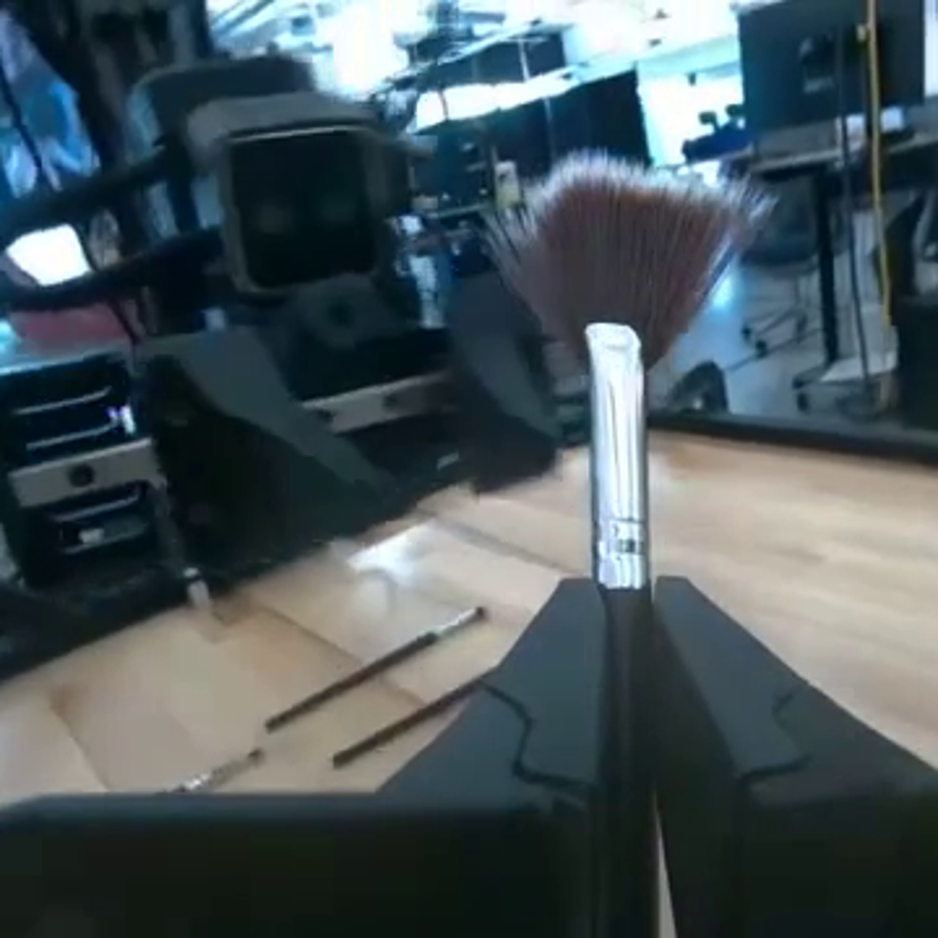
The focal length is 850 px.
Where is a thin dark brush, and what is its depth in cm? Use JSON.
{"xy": [621, 246], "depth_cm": 12.3}
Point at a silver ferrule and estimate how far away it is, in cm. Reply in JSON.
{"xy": [613, 342], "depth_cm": 11.9}
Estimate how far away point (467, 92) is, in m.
4.918
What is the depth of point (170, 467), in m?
0.212
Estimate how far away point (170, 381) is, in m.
0.202
